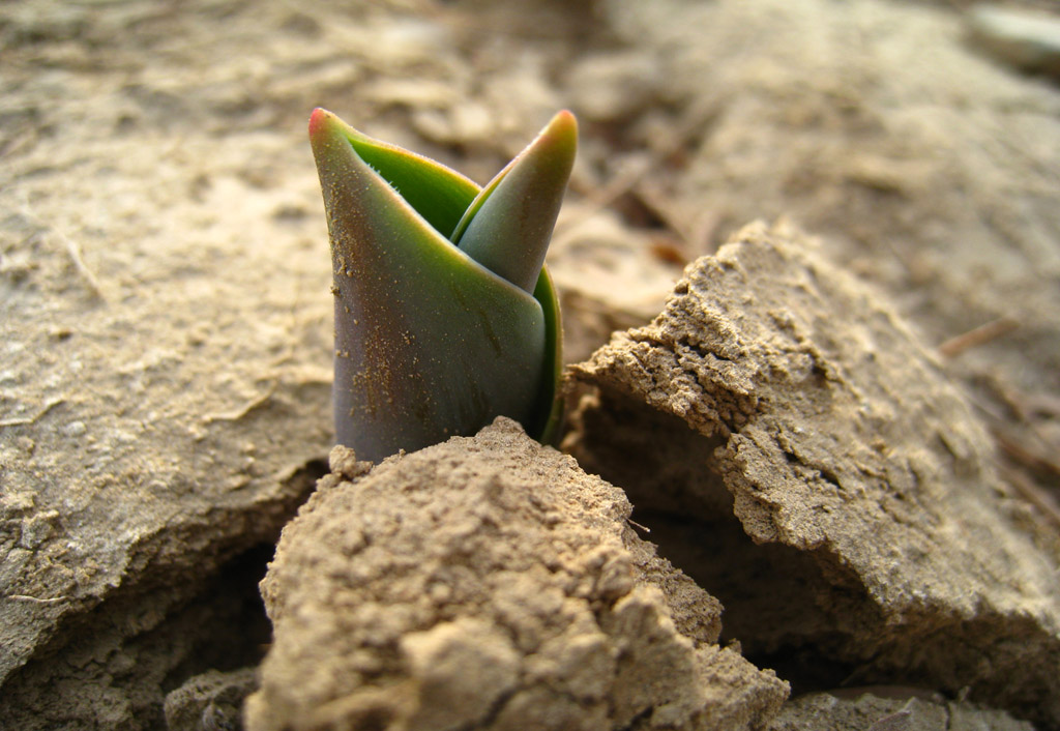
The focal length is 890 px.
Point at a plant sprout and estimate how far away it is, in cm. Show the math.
Location: (440, 288)
Edges: (437, 164), (446, 437)
Size in pixels = sqrt((446 - 437)^2 + (437 - 164)^2) = 273 px
Actual size ≈ 3.0 cm
Depth = focal length * actual size / size in pixels = 890 * 3.0 / 273 = 9.8 cm
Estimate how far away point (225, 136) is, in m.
0.17
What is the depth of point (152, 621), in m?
0.11
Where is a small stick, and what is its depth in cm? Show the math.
Location: (977, 337)
Edges: (939, 352), (1016, 320)
Size in pixels = sqrt((1016 - 939)^2 + (352 - 320)^2) = 83 px
Actual size ≈ 1.6 cm
Depth = focal length * actual size / size in pixels = 890 * 1.6 / 83 = 17.2 cm
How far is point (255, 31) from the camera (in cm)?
18.9
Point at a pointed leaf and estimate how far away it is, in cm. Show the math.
Location: (521, 207)
Edges: (489, 268), (569, 114)
Size in pixels = sqrt((569 - 489)^2 + (268 - 114)^2) = 174 px
Actual size ≈ 1.8 cm
Depth = focal length * actual size / size in pixels = 890 * 1.8 / 174 = 9.2 cm
